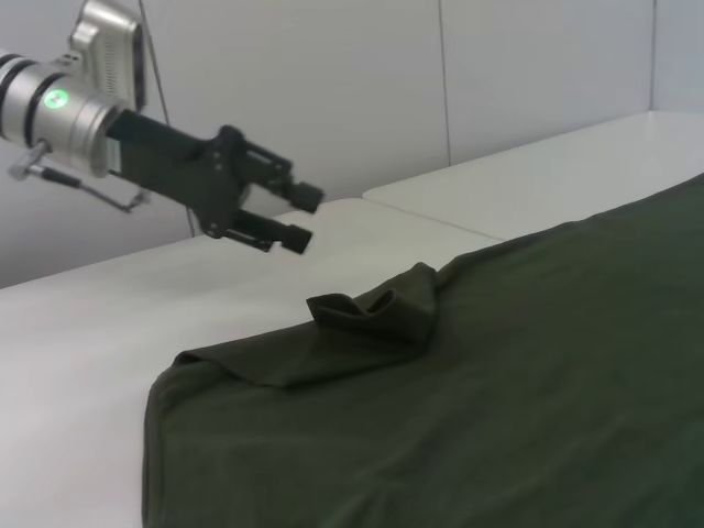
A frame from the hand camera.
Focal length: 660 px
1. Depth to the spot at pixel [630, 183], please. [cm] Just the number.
77.6
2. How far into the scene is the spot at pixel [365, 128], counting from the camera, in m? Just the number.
0.906
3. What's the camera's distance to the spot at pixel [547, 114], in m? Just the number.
1.042
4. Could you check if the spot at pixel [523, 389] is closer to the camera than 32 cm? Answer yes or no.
No
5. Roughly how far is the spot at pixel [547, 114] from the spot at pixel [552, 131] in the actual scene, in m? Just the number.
0.030
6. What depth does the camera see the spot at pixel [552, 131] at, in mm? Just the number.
1058
